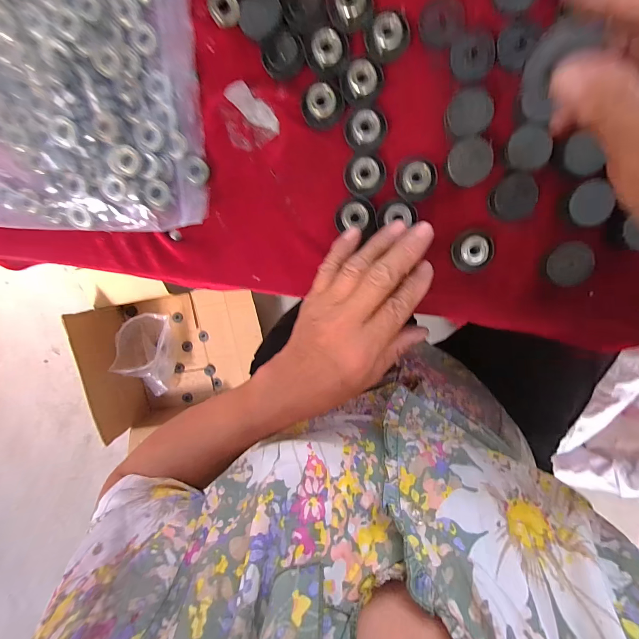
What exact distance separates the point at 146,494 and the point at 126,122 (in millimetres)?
301

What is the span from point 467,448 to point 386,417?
0.067m

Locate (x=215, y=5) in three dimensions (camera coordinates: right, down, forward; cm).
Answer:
(-7.8, -23.5, 23.7)

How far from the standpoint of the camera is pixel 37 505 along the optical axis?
1.214m

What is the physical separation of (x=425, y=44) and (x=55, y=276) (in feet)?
4.276

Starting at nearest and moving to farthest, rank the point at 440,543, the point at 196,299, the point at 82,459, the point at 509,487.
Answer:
the point at 440,543 → the point at 509,487 → the point at 196,299 → the point at 82,459

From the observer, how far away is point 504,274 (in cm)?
27.0

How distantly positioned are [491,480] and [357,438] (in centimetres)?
10.0

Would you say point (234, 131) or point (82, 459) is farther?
point (82, 459)

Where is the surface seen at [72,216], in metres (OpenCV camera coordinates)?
(-0.206, -0.086, 0.264)

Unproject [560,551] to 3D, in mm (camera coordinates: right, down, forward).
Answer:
(150, 144, 196)

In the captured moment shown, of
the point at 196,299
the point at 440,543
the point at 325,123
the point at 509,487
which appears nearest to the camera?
the point at 440,543

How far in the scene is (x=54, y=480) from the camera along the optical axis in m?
1.186

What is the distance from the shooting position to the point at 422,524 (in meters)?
0.204

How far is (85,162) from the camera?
0.248 meters

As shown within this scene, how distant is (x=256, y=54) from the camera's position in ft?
0.805

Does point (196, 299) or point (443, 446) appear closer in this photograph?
point (443, 446)

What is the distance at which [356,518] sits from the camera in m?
0.212

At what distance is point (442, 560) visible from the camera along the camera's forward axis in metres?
0.184

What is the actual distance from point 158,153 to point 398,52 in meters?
0.202

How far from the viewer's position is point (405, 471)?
230 millimetres

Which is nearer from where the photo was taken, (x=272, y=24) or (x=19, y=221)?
(x=272, y=24)

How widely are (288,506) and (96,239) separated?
0.266 meters
